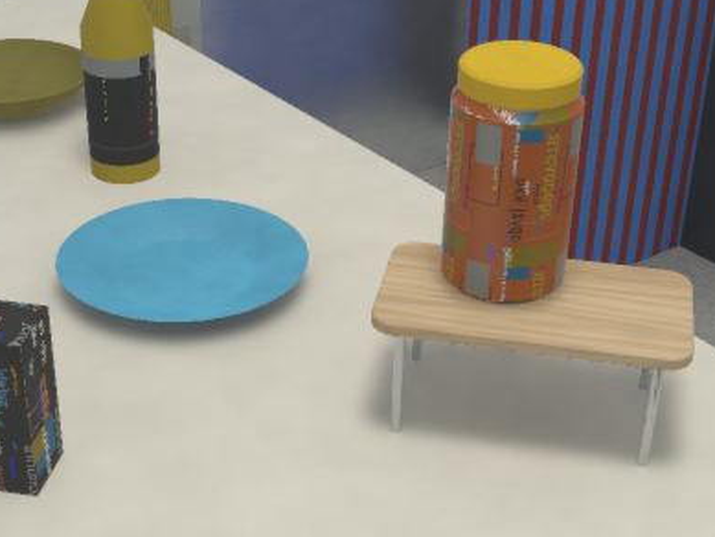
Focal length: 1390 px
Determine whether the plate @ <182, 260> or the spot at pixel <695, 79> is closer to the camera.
The plate @ <182, 260>.
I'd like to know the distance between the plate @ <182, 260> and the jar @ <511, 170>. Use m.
Around 0.300 metres.
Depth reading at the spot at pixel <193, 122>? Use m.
Around 1.133 metres.
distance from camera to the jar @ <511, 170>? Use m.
Around 0.704 metres.
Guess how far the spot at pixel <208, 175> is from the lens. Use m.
Around 1.048 metres.
